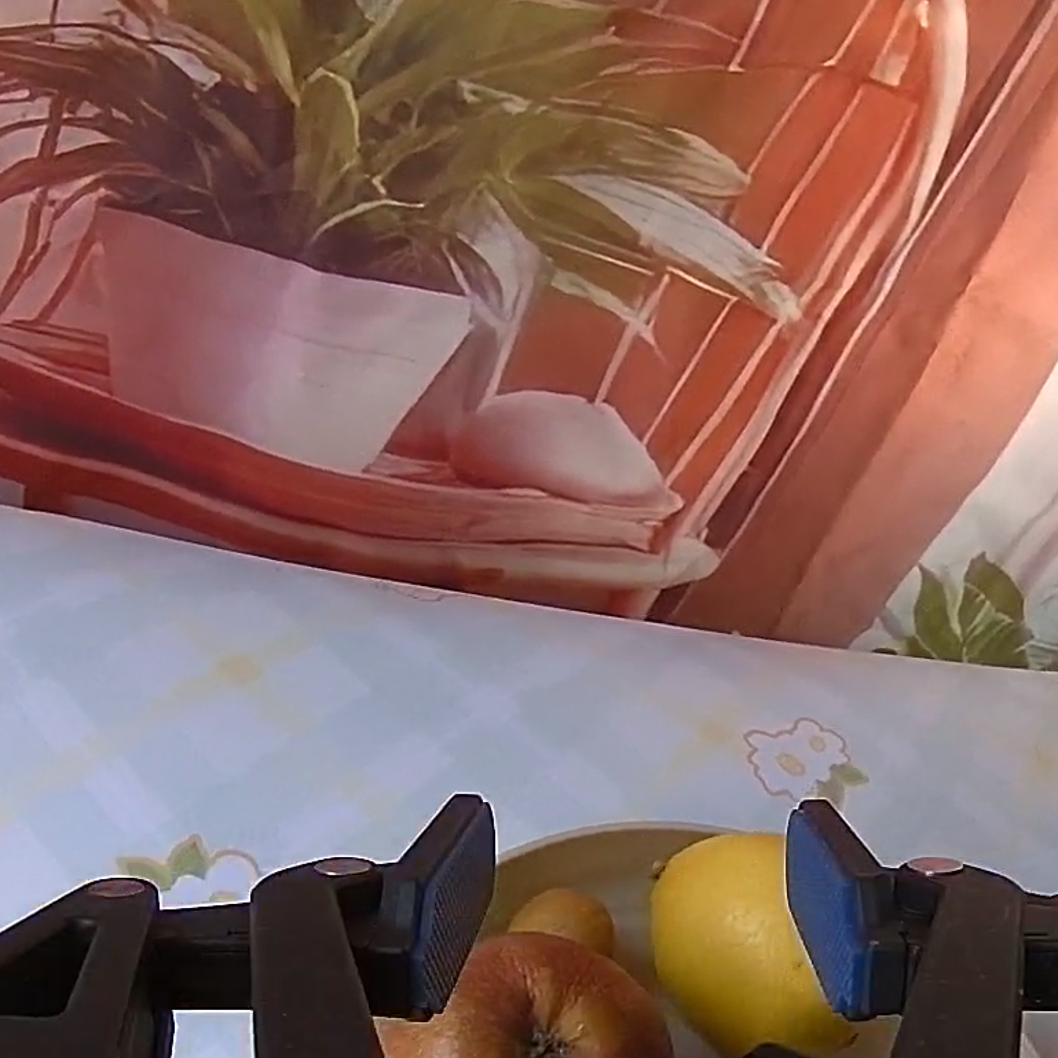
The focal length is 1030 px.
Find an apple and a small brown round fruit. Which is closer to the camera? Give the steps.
Apple: at (544, 1021), depth ~ 17.4 cm
Small brown round fruit: at (589, 910), depth ~ 22.8 cm
Depths: 17.4 < 22.8
Closer to the camera: apple
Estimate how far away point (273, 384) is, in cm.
35.9
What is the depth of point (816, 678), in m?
0.38
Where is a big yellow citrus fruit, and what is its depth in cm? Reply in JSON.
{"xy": [735, 966], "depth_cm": 21.7}
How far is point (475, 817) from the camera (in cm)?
13.4
